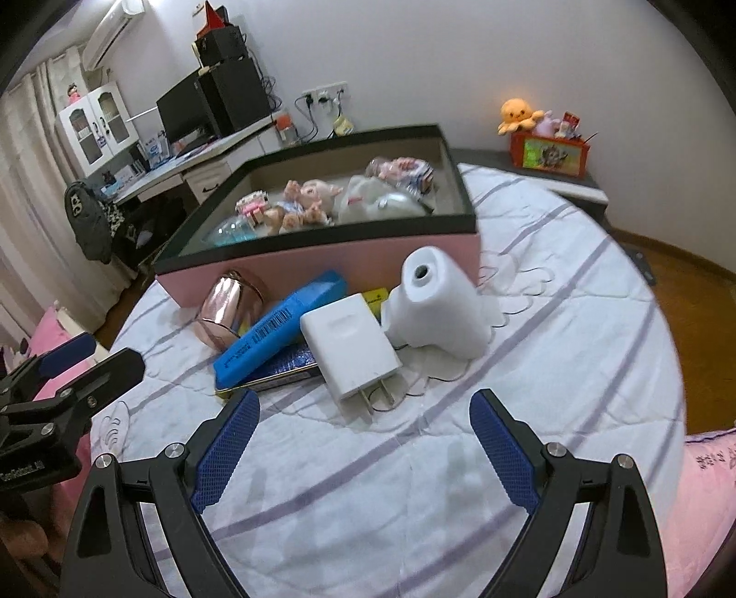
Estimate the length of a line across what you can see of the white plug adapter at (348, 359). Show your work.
Actual size: about 4.0 cm
Edges: (321, 372), (389, 341)
Size in the image = sqrt((389 - 321)^2 + (372 - 341)^2) = 75 px
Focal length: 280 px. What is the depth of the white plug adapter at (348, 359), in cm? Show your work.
Distance from the camera = focal length * actual size / size in the image = 280 * 4.0 / 75 = 14.9 cm
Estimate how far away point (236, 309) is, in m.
0.19
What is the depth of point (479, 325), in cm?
14.7
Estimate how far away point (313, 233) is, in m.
0.17
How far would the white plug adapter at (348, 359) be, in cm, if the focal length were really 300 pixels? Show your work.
Distance from the camera = focal length * actual size / size in the image = 300 * 4.0 / 75 = 16.0 cm
